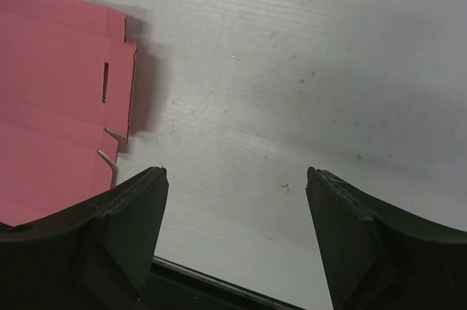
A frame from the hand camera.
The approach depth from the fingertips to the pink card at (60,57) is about 12.4 centimeters.
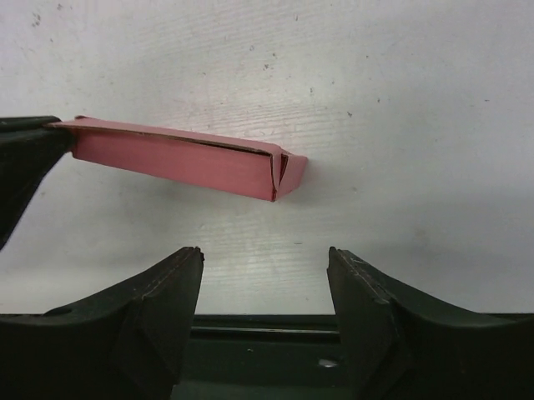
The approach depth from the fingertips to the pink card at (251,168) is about 3.5 centimeters.
